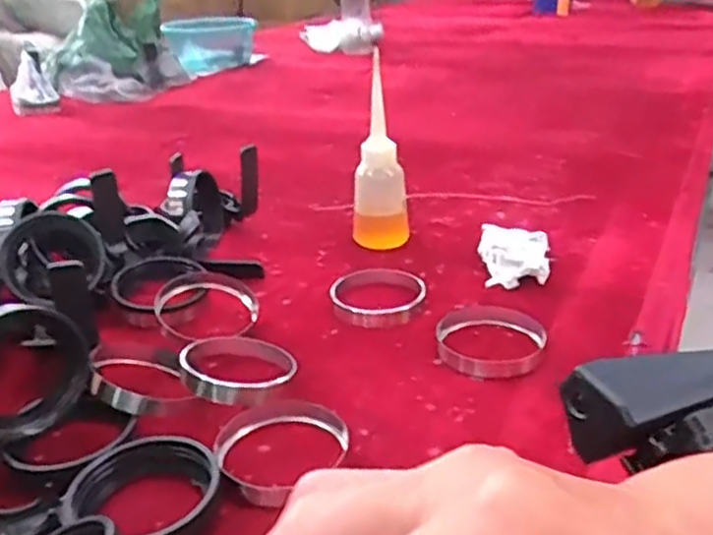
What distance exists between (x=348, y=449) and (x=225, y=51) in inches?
70.76

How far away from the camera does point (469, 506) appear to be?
0.153 meters

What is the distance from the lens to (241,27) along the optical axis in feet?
6.386

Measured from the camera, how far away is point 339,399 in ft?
1.416

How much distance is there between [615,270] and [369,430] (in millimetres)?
282

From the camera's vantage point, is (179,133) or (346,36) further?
(346,36)

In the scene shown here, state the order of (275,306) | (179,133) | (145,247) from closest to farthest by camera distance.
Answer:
1. (275,306)
2. (145,247)
3. (179,133)

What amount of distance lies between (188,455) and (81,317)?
0.133 metres

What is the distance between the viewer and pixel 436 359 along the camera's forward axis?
18.44 inches

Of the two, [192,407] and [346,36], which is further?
[346,36]

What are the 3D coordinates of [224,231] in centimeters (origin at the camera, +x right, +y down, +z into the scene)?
(-12.8, -3.5, 68.5)

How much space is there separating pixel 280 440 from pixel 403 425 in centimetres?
7.1

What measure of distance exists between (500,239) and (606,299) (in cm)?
10.4

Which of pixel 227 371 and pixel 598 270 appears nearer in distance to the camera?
pixel 227 371

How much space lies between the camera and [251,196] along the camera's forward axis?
67.8cm

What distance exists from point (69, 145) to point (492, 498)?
3.695 ft

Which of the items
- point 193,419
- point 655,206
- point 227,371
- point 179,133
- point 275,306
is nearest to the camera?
point 193,419

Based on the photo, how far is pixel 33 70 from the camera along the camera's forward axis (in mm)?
1396

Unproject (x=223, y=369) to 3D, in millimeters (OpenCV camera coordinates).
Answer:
(-89, 68, 472)

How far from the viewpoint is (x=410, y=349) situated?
48.3 centimetres

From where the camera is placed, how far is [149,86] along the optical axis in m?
1.442

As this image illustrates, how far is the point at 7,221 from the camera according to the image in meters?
0.576

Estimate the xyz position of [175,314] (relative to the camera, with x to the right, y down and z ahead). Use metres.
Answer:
(-0.140, 0.036, 0.546)
